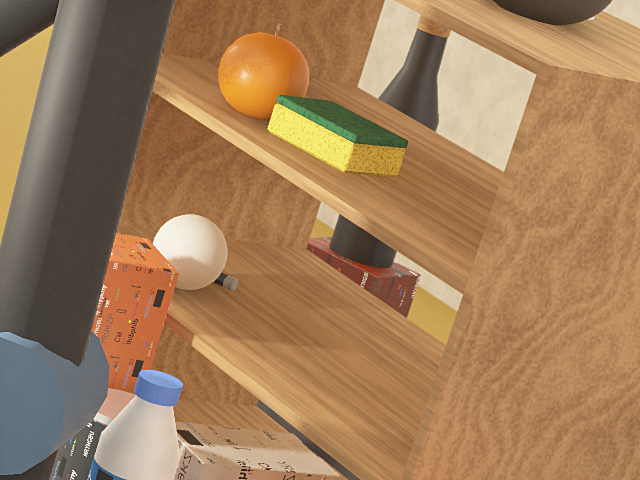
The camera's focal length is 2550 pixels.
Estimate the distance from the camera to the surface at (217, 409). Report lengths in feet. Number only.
7.1
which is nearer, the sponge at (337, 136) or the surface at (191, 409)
sponge at (337, 136)
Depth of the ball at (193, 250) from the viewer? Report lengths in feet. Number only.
6.2
